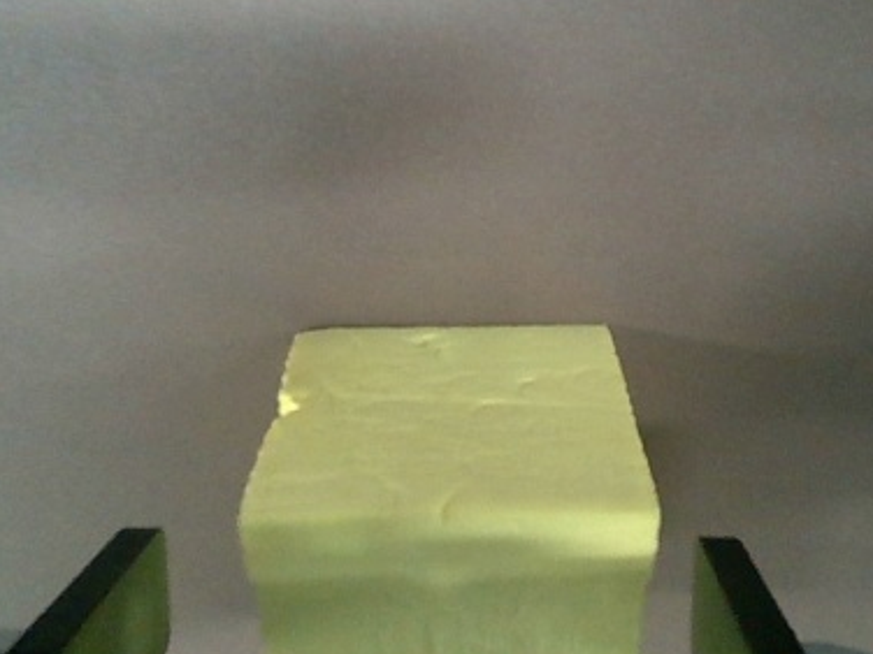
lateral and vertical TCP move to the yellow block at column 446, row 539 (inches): 0 right, 1 up
